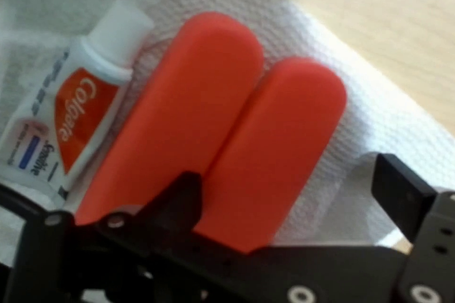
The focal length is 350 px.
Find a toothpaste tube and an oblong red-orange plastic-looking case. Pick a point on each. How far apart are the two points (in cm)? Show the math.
Toothpaste tube: pixel (58, 126), depth ≈ 14.6 cm
Oblong red-orange plastic-looking case: pixel (209, 69), depth ≈ 13.2 cm
Offset across the image ≈ 6.7 cm
Depth offset = 14.6 − 13.2 = 1.4 cm
Straight-line distance = √(offset across the image² + depth offset²) = √(6.7² + 1.4²) = 6.8 cm
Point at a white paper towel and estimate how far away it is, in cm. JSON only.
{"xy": [1, 12], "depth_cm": 13.8}
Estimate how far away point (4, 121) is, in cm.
15.5
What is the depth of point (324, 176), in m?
0.172
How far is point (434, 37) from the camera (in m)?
0.152
